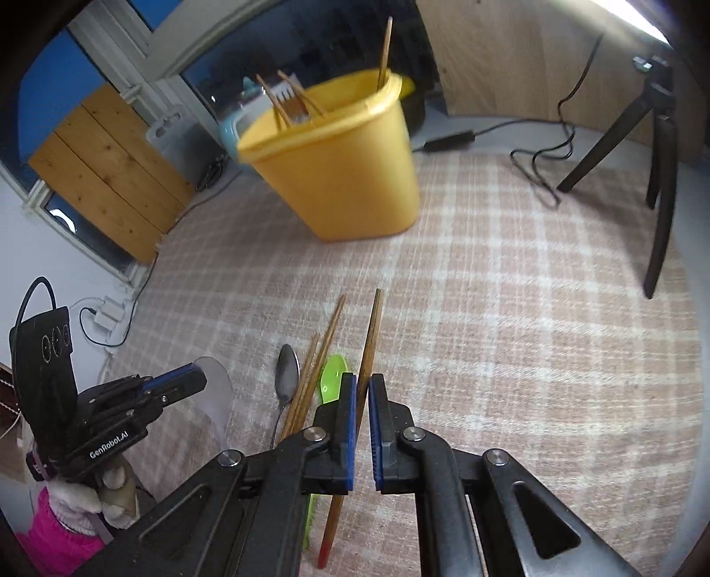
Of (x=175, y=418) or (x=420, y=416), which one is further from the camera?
(x=175, y=418)

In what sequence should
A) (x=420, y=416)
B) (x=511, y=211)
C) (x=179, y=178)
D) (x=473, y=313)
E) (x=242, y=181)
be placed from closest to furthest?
(x=420, y=416) < (x=473, y=313) < (x=511, y=211) < (x=242, y=181) < (x=179, y=178)

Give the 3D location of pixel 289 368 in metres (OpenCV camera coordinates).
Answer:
(-0.059, 0.052, 0.230)

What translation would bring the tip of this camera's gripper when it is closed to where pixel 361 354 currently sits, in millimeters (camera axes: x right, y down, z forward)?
(2, 1, 95)

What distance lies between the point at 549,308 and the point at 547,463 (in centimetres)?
11.9

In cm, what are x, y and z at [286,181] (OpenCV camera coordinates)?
(-6.0, -10.8, 20.9)

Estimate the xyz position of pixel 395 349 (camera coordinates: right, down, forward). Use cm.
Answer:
(3.0, 3.3, 21.5)

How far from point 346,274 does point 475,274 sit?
0.403 ft

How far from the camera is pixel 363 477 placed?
6.98 inches

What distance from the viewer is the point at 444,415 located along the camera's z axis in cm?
17.9

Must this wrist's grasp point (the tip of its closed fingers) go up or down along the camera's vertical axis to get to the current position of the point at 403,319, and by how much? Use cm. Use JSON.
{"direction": "up", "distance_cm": 2.7}

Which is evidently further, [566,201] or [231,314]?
[231,314]

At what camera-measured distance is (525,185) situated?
0.238 metres

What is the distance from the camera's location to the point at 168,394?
0.157 m

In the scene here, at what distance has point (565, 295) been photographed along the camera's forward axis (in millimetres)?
178

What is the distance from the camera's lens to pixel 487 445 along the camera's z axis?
15.7 centimetres

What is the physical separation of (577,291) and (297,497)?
0.789ft

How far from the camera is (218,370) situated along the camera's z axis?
7.79 inches

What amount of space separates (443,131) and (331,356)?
356 millimetres

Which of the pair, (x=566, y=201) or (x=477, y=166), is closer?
(x=566, y=201)

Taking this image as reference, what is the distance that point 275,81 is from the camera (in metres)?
0.320

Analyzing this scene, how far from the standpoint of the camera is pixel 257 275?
0.317 metres

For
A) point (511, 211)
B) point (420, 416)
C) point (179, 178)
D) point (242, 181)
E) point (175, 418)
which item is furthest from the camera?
point (179, 178)

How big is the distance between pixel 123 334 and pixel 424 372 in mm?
582

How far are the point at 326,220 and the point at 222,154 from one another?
587 mm

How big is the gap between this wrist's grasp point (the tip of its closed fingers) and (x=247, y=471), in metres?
0.074

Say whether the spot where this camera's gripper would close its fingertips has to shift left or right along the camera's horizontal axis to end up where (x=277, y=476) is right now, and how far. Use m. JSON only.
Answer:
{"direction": "left", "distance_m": 0.022}
